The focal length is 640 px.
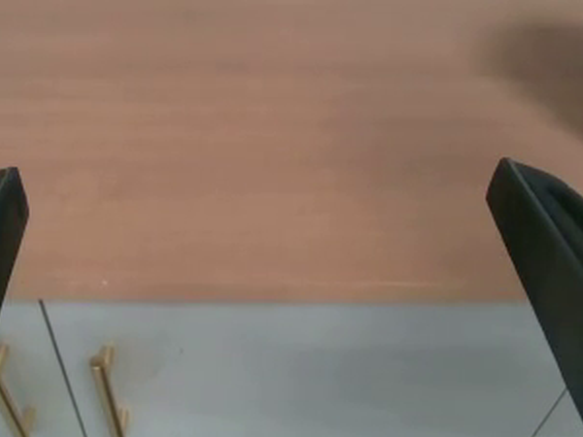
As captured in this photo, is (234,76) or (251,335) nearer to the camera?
(251,335)

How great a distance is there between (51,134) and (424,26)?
396 millimetres

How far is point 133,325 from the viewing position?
1.367ft

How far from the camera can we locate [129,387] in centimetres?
49.0

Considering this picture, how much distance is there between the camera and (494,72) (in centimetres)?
60.6

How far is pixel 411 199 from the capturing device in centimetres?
46.9

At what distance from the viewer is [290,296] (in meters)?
0.402

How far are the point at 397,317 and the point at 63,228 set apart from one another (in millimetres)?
234

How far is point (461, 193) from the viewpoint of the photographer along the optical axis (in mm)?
479

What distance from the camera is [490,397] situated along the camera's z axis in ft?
1.809

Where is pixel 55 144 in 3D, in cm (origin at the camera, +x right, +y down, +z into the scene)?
(-18.8, -5.9, 48.4)

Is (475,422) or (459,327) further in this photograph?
(475,422)

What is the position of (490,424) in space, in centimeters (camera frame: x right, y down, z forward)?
(18.0, 18.7, 59.5)

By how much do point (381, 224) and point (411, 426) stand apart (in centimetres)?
23.5

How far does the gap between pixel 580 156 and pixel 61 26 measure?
495mm

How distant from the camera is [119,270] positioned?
39.7 centimetres

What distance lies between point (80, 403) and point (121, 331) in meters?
0.129

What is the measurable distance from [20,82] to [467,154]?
39.0cm

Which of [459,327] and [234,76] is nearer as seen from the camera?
[459,327]

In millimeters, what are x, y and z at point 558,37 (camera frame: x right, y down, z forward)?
(267, -183, 663)

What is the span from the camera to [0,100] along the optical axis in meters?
0.522
